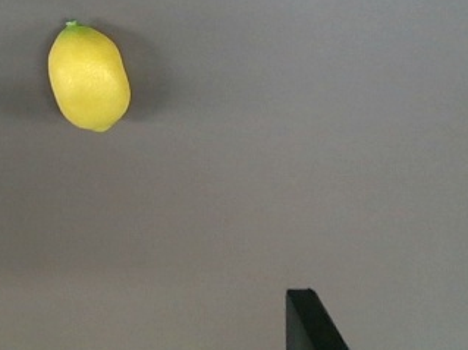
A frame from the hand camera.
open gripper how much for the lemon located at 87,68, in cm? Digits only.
6.0
